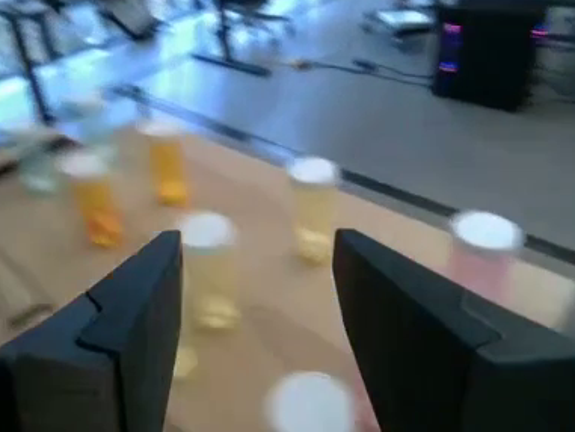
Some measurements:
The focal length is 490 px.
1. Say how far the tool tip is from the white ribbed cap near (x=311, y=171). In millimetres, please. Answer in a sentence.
The straight-line distance between the gripper tips and the white ribbed cap near (x=311, y=171) is 167 millimeters.
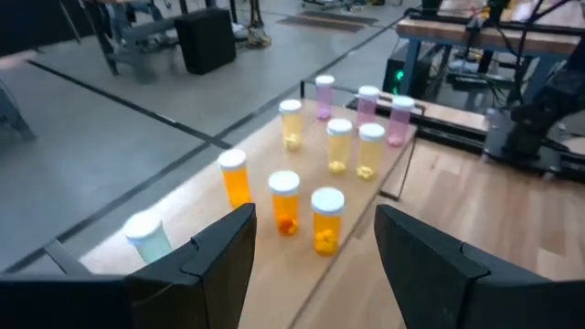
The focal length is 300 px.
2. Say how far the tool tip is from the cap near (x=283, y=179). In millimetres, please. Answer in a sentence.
The straight-line distance between the gripper tips and the cap near (x=283, y=179) is 146 millimeters.
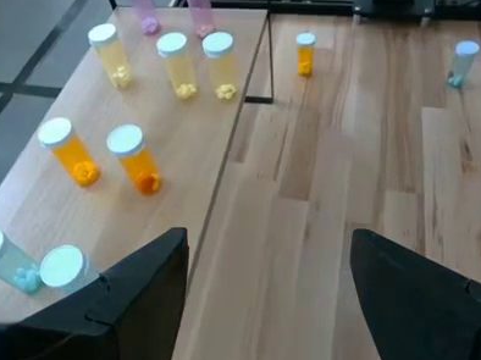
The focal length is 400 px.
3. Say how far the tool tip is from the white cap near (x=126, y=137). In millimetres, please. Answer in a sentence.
The straight-line distance between the gripper tips and the white cap near (x=126, y=137) is 205 millimeters.
